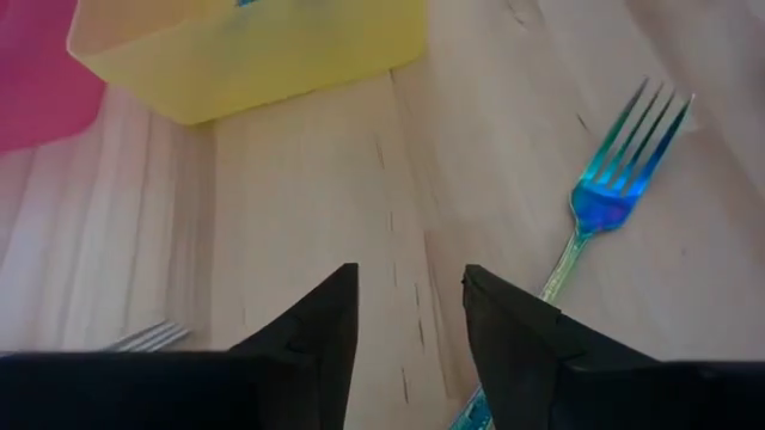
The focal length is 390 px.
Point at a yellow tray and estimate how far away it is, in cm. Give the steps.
Position in the image: (210, 59)
Edge pixels: (81, 62), (404, 62)
Apparent span = 404 - 81 = 323 px
True span ≈ 16.8 cm
Distance = focal length · true span / apparent span = 390 · 16.8 / 323 = 20.3 cm
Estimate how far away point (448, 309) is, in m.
0.169
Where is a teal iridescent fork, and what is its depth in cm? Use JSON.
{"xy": [612, 184], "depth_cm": 17.2}
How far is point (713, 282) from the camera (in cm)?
15.1
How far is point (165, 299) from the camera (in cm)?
20.1
